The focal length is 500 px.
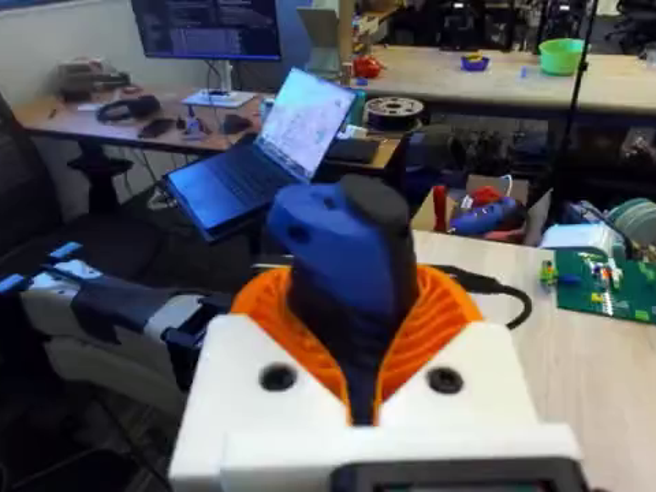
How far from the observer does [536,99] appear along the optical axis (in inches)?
72.73

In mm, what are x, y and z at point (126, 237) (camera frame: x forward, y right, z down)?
(1830, -726, -33)

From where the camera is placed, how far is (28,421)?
1666 millimetres

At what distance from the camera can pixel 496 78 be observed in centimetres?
208.8

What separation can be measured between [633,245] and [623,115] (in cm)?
115.7

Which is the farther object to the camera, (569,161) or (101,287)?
(569,161)

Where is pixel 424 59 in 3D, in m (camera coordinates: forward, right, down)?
(2.402, 0.469, -0.909)

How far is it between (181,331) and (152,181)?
9.056 ft

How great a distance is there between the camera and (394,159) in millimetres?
1428

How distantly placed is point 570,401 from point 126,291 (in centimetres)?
49.0

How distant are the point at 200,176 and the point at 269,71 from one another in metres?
1.597

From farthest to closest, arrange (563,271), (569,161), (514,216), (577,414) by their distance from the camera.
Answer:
(569,161), (514,216), (563,271), (577,414)

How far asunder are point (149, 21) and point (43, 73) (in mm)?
676

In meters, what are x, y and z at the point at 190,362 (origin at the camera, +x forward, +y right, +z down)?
(0.399, -0.108, 0.092)

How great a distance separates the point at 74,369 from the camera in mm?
490

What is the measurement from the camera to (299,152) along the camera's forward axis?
1129 millimetres

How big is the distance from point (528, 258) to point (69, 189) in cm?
225.2

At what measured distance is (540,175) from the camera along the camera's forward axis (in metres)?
2.255

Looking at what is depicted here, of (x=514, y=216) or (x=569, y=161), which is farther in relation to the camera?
(x=569, y=161)

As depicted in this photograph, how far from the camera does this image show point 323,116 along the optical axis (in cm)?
109.3

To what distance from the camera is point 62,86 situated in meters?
2.262

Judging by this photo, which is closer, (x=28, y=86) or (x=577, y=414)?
(x=577, y=414)

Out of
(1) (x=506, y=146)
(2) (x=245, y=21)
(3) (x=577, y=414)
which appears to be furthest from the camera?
(1) (x=506, y=146)
